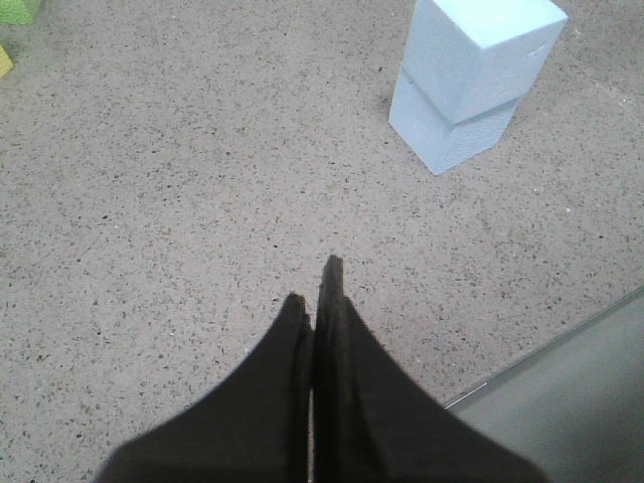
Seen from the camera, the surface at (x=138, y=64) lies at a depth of 410 mm.
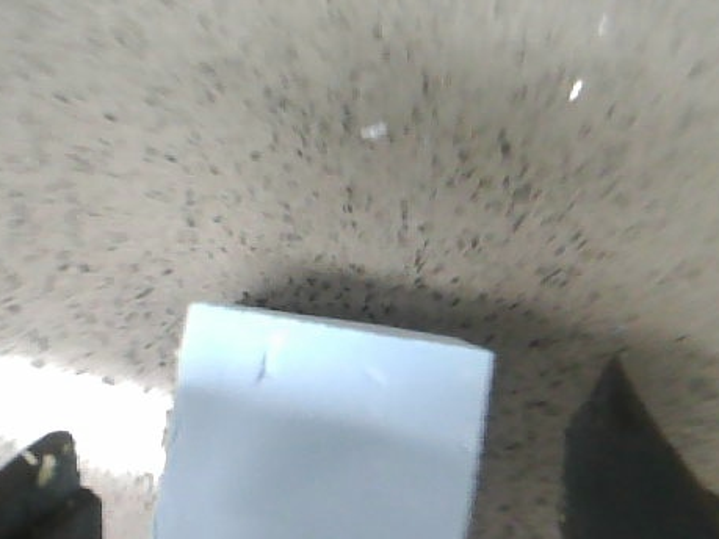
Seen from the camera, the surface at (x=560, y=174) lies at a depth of 208 mm.
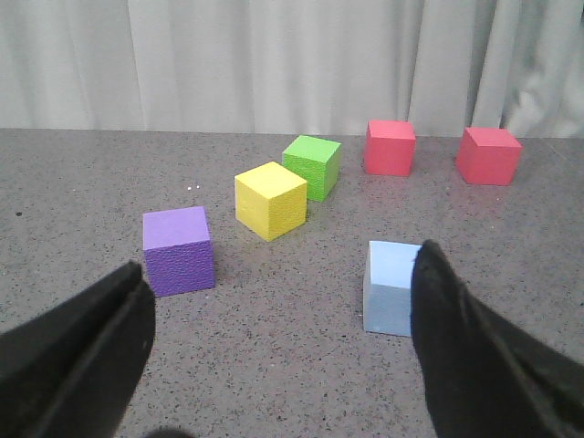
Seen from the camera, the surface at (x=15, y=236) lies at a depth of 511 mm.
